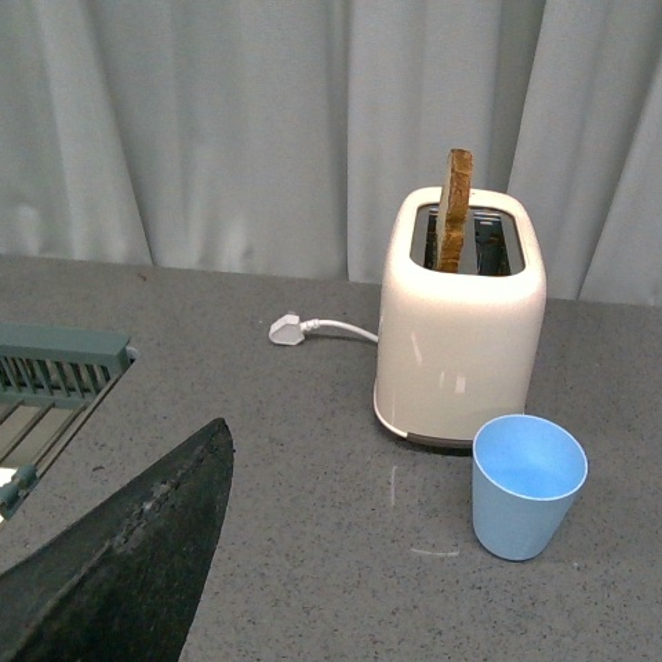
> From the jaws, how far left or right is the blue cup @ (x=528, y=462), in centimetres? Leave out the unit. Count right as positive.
8.3
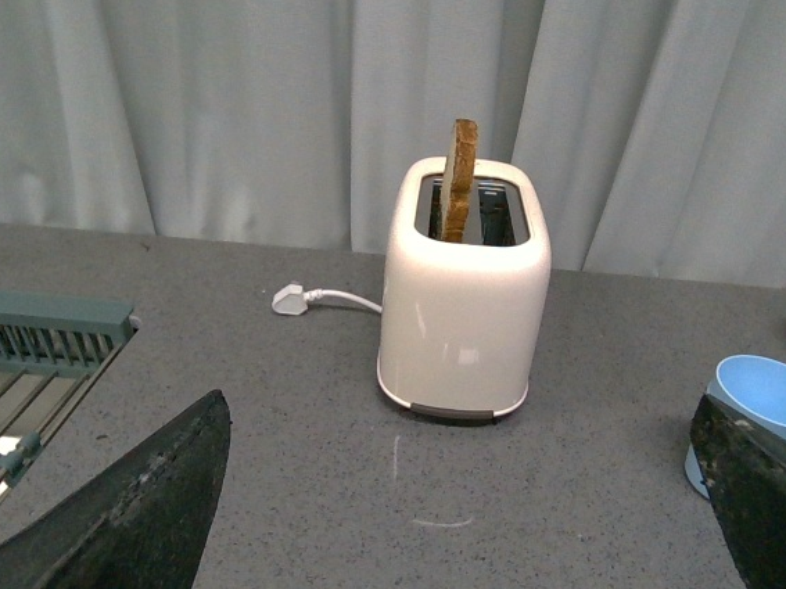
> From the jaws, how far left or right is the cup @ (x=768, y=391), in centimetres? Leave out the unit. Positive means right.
27.6
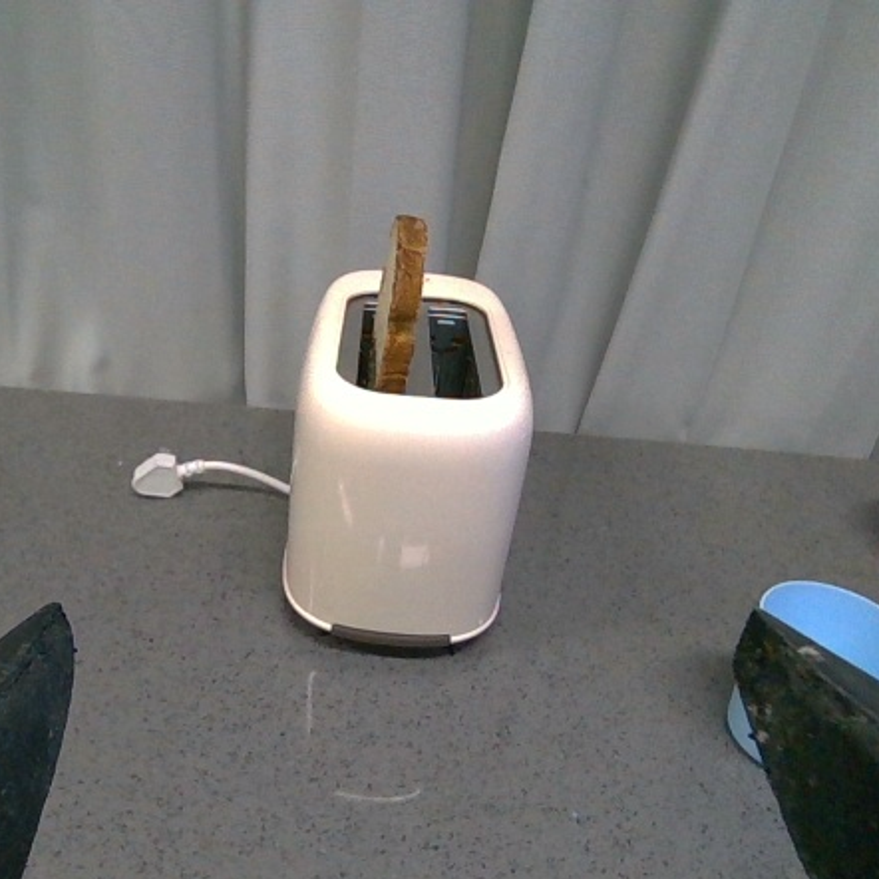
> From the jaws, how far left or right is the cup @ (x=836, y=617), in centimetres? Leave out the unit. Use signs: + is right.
27.1
